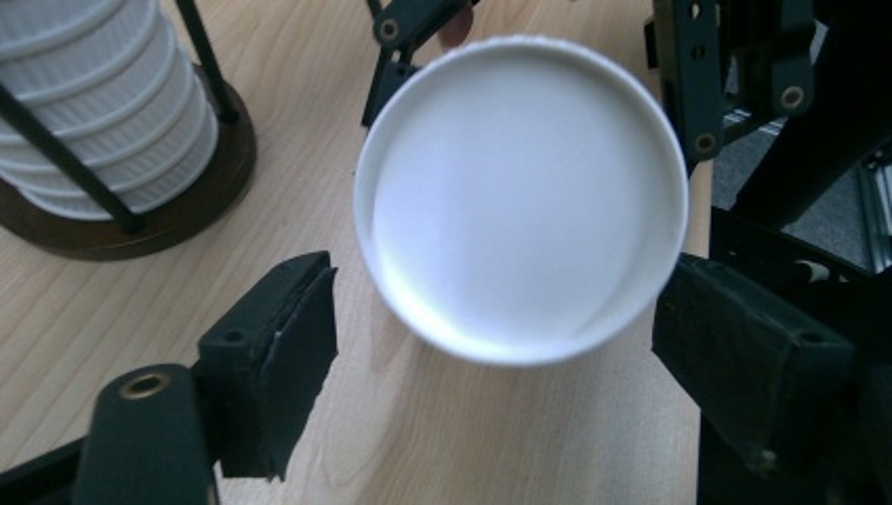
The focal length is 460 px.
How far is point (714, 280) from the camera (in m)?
0.08
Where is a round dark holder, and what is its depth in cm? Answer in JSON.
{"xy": [93, 240], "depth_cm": 17.3}
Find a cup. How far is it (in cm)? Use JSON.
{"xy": [522, 186], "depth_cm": 8.2}
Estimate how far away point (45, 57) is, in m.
0.12
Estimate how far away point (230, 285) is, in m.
0.18
